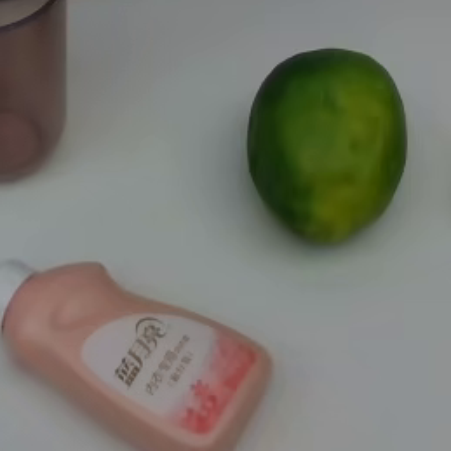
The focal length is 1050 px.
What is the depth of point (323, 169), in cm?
40.7
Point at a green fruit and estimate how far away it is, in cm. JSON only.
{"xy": [326, 126], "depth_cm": 41.0}
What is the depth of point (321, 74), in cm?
42.3
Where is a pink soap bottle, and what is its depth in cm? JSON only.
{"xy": [161, 373], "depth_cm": 37.4}
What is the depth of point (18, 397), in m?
0.405
